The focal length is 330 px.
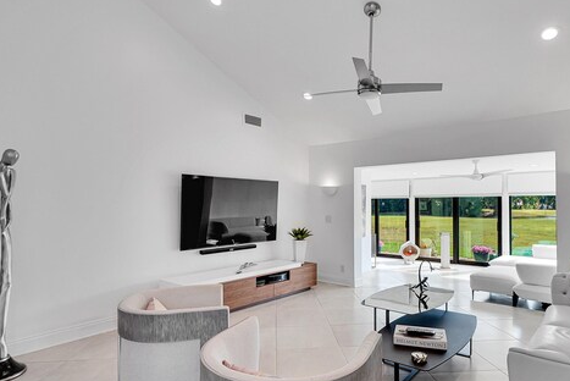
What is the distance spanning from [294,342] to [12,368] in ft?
8.63

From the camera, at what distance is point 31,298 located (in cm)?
369

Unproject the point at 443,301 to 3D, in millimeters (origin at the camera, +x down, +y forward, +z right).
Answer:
(1220, 3423, 1760)

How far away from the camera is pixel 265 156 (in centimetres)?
616

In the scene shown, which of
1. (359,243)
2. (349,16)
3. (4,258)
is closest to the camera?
(4,258)

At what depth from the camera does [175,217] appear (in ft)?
16.0

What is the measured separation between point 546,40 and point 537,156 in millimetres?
2283

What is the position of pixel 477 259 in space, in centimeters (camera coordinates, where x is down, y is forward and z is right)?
(185, 830, 520)

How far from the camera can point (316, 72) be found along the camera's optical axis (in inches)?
188

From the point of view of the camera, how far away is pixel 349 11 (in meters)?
3.72

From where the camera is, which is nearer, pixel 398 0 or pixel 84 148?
pixel 398 0

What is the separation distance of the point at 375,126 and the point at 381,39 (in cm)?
197

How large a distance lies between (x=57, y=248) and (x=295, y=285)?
11.2ft

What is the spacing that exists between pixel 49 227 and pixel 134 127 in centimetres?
155

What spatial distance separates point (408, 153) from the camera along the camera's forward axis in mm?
5641

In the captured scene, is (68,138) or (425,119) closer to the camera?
(68,138)

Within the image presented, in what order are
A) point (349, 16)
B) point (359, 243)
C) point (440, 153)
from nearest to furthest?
point (349, 16) < point (440, 153) < point (359, 243)

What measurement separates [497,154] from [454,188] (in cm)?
414

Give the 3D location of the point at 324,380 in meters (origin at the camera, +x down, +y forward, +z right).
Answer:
(0.75, 1.25, 0.16)

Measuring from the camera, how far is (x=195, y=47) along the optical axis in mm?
5230

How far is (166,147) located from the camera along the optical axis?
190 inches

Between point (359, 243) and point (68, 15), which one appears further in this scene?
point (359, 243)

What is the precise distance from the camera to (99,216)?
4.18m
